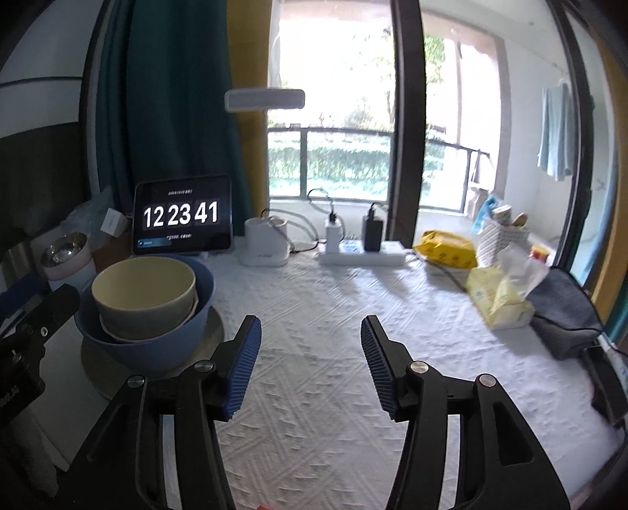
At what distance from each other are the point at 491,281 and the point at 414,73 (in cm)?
51.8

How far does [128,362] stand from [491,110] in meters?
2.63

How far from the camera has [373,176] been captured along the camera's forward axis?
1.93 meters

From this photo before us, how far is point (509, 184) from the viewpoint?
161.9 centimetres

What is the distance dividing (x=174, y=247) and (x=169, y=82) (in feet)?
1.33

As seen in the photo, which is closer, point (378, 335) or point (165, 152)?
point (378, 335)

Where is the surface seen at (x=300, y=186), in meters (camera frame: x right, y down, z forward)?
(-0.086, -0.607, 2.047)

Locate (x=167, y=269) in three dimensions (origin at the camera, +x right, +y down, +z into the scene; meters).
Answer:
(-0.168, 0.016, 0.247)

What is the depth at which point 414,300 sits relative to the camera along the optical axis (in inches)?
14.74

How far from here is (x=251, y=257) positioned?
48.9 cm

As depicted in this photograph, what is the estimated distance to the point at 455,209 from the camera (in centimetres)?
205.4

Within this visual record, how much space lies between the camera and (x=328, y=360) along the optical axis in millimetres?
267

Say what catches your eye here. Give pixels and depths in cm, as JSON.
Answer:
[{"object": "white tablecloth", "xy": [314, 322], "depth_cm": 33.2}]

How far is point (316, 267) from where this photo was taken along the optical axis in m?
0.48

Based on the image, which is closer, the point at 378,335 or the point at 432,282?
the point at 378,335

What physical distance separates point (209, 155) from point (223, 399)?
0.54m

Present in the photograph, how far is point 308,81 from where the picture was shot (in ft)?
4.61

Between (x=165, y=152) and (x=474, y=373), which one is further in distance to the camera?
(x=165, y=152)
